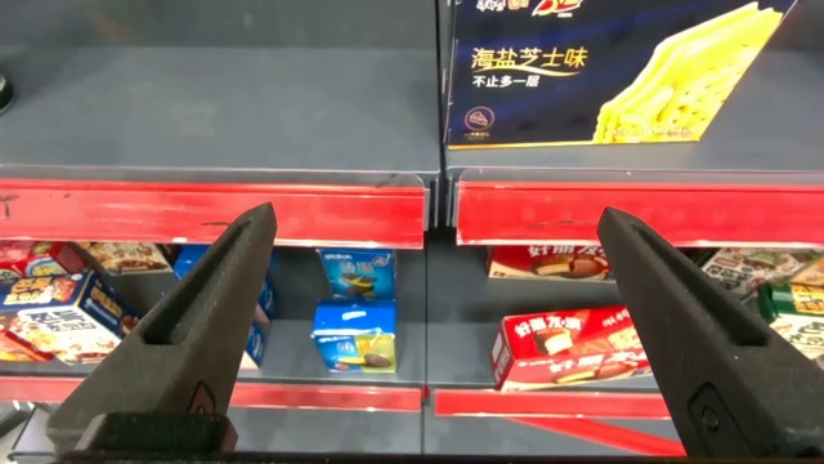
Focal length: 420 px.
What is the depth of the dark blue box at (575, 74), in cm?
22.8
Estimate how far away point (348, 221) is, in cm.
28.0
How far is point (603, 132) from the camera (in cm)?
26.1
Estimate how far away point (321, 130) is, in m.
0.291
